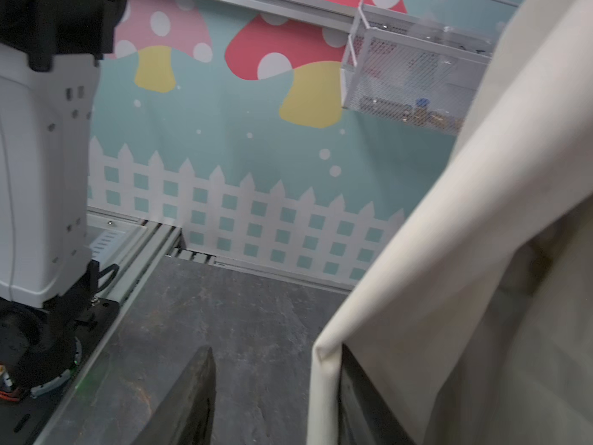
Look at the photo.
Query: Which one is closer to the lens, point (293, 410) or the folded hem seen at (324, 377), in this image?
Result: the folded hem seen at (324, 377)
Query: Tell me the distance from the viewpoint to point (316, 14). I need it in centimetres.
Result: 40.9 centimetres
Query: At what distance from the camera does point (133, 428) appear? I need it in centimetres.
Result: 30.7 centimetres
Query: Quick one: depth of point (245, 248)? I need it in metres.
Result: 0.617 metres
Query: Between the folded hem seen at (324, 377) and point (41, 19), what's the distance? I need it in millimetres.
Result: 195 millimetres
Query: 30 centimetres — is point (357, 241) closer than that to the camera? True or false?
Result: false
